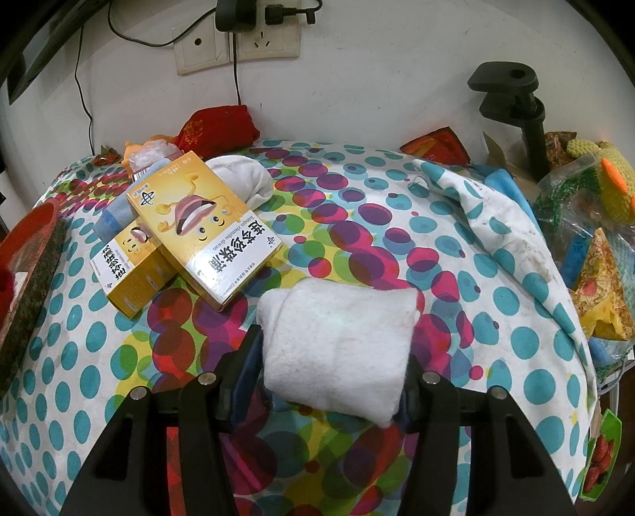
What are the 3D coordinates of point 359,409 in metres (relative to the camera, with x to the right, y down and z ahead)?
(0.012, 0.045, 0.065)

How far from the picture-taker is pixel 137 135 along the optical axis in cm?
27.9

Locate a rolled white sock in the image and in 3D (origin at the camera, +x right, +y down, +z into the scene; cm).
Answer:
(337,341), at (0.5, 2.3, 6.9)

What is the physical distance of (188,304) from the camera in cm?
13.3

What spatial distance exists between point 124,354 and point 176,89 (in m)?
0.333

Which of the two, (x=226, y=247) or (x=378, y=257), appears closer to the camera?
(x=226, y=247)

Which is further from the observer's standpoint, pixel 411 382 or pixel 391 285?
pixel 391 285

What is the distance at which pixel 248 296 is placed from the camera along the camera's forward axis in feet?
0.452

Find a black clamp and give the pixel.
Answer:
[512,107]

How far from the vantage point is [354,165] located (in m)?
0.242

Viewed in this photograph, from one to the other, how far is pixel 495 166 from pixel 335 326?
1.026ft

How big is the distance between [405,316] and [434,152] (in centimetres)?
26.8

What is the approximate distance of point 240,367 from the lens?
7.8 cm

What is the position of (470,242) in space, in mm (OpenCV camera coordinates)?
(123, -19, 169)

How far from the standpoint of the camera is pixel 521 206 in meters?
0.171

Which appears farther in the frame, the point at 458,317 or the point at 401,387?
the point at 458,317

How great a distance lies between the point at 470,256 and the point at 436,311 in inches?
2.68

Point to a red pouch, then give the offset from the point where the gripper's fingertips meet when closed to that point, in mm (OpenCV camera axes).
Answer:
[218, 131], offset (-118, -191, 101)

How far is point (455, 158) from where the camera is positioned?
0.254 m

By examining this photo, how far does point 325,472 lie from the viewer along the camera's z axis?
78mm
